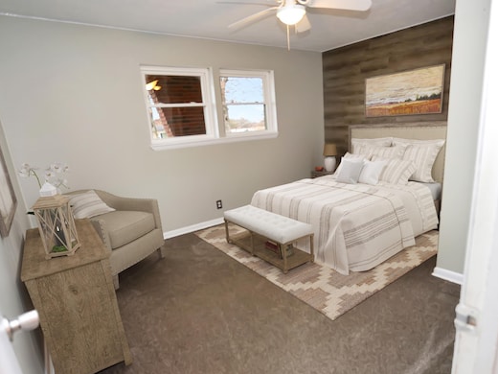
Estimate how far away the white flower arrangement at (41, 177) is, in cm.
193.6
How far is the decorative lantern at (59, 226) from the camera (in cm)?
168.0
